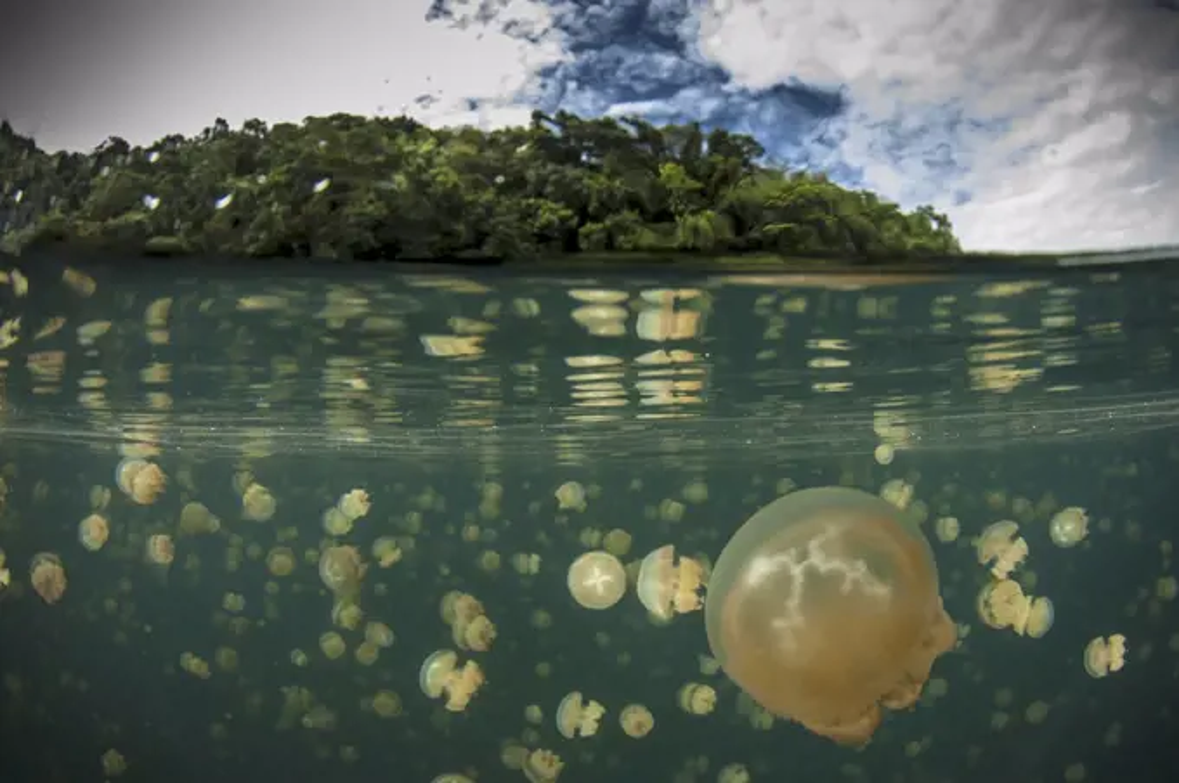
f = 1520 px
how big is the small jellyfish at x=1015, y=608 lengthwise 0.10 m.
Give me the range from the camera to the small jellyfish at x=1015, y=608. 1.85 m.
